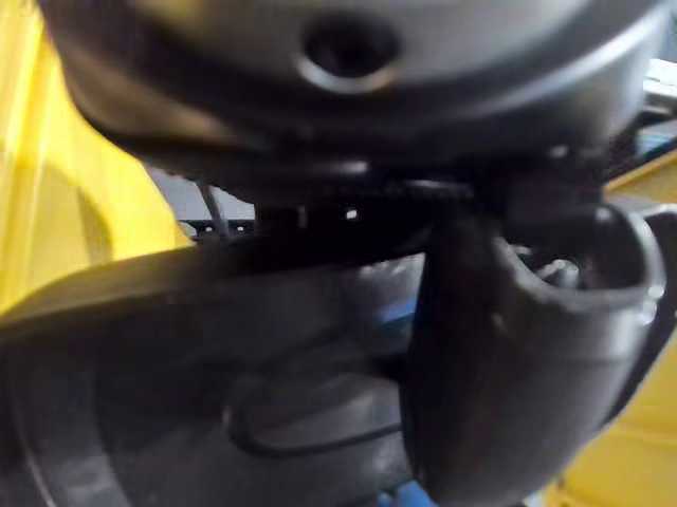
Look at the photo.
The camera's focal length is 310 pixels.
Report the depth value at the spot at pixel (52, 60).
0.197 m
I'm trying to figure out if the spot at pixel (52, 242) or the spot at pixel (111, 358) is closer to the camera. Which?
the spot at pixel (111, 358)
What's the depth to the spot at pixel (68, 295)?
0.069 m
Work out how far the spot at pixel (604, 203) is from the camera's viewpoint.
0.055 m
How far back from the lens is the spot at pixel (450, 235)?
0.059 m
Please determine how far apart the spot at pixel (52, 242) and the spot at pixel (111, 358) are.
0.171 m
